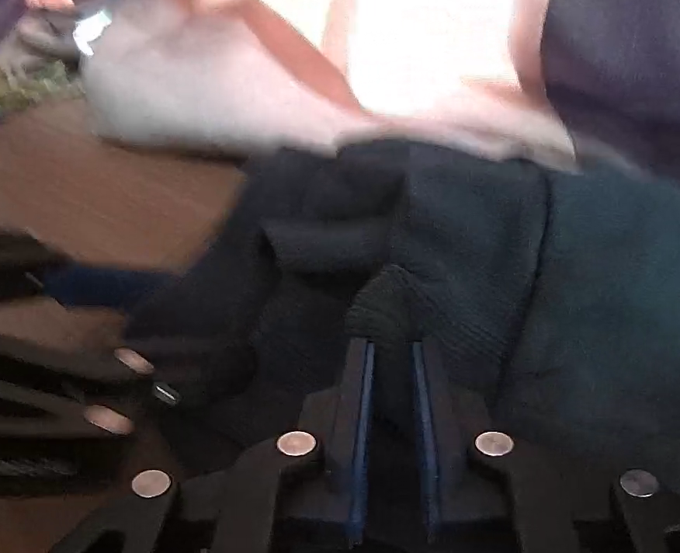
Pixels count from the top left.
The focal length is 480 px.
<question>Is the gap between the camera and the point at column 148, row 159 smaller than 42 cm?</question>
<answer>yes</answer>
<question>Checking: how far is the point at column 40, row 370 from the point at column 7, row 72? Report lengths in cm.</question>
<answer>46.8</answer>
<question>Which lies at the greater depth: the point at column 352, row 266 or the point at column 319, row 440?</question>
<answer>point at column 352, row 266</answer>
